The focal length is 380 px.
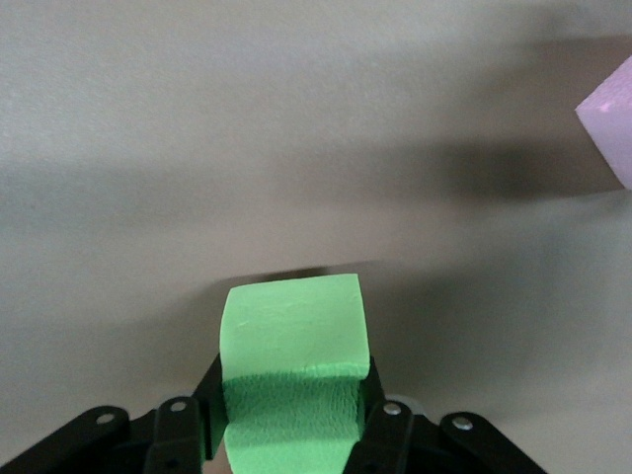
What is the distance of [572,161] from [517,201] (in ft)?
0.12

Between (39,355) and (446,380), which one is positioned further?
(446,380)

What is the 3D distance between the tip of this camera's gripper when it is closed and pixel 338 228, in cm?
8.0

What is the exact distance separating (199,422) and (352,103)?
0.491 ft

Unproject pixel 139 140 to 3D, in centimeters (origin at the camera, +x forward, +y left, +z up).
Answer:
(17.4, 8.2, 4.6)

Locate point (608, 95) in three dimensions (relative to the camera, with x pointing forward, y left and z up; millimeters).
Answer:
(184, -140, 71)

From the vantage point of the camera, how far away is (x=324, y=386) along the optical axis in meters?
0.13

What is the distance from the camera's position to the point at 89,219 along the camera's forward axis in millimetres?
180

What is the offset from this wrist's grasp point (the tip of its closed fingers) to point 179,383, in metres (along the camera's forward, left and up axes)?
(0.043, 0.066, -0.015)

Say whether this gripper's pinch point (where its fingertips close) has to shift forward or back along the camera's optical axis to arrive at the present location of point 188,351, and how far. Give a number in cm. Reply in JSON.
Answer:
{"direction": "forward", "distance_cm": 3.9}

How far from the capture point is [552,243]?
0.730ft

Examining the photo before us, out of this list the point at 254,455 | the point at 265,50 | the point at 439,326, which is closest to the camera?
the point at 254,455

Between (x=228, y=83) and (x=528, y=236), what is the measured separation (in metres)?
0.18

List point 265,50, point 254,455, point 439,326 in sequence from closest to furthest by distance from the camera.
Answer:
1. point 254,455
2. point 265,50
3. point 439,326

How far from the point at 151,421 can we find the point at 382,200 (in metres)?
0.14

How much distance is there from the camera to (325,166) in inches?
7.50

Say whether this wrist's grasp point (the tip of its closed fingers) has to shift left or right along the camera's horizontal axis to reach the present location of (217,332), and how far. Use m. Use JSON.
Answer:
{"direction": "left", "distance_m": 0.043}

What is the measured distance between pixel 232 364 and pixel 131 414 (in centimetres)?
11.6

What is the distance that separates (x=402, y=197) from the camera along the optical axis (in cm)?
20.1

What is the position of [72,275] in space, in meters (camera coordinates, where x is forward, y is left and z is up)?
(0.185, 0.120, -0.016)

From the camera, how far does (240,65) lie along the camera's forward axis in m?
0.17

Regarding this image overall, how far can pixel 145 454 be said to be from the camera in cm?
10.4

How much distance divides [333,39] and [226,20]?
0.159 feet

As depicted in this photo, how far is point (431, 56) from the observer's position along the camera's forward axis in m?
0.18

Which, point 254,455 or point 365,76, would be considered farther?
point 365,76

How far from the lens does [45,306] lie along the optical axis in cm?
18.6

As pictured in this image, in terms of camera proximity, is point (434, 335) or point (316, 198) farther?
point (434, 335)
